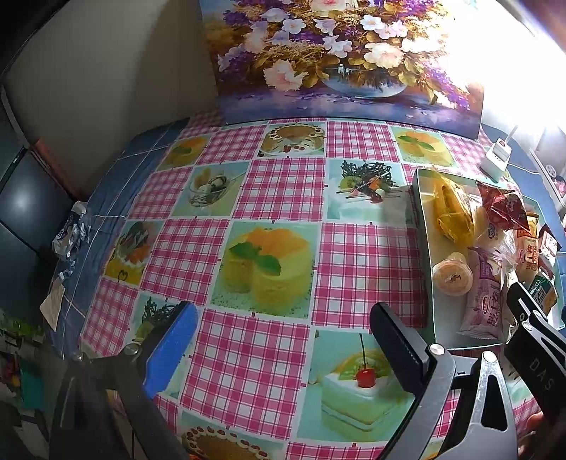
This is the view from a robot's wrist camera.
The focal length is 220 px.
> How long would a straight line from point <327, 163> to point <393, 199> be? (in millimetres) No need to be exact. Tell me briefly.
Close to 117 mm.
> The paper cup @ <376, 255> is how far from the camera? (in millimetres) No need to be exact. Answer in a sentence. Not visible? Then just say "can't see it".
can't see it
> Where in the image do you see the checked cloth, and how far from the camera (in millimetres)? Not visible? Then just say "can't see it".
<276, 198>, 298 mm
